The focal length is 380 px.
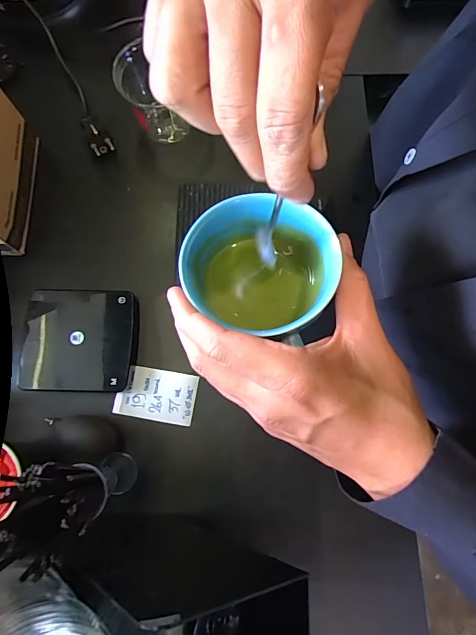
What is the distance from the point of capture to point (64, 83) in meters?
0.52

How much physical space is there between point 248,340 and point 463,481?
137 mm

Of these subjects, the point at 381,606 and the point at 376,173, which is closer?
the point at 381,606

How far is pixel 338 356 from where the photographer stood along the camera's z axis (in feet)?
0.67

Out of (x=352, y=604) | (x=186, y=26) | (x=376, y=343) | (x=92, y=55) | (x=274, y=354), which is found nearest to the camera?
(x=186, y=26)

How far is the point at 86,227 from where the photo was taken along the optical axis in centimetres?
48.1

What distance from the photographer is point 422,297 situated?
29.3 centimetres

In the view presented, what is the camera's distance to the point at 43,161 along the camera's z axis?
491 millimetres

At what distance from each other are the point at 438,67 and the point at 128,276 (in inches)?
14.87

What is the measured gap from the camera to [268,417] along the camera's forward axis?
0.20 metres

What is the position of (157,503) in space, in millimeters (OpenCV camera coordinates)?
(-87, 202, 407)

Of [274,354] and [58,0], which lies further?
[58,0]

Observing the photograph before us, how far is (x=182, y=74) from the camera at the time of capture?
13.6 centimetres

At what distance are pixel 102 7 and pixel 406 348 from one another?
626 millimetres

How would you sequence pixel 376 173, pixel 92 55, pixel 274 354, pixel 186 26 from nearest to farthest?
pixel 186 26
pixel 274 354
pixel 376 173
pixel 92 55

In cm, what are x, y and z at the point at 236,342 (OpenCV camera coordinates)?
(-0.1, 1.3, 19.6)

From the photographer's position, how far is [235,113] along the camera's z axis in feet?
0.45

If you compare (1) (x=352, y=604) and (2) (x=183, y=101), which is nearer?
(2) (x=183, y=101)

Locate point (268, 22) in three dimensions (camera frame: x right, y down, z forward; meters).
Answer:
(0.009, -0.092, 0.117)

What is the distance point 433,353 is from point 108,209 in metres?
0.41

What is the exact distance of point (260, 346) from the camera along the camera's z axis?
19.5cm

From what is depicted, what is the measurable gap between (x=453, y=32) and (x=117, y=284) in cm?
40.2

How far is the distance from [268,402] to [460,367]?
0.17m
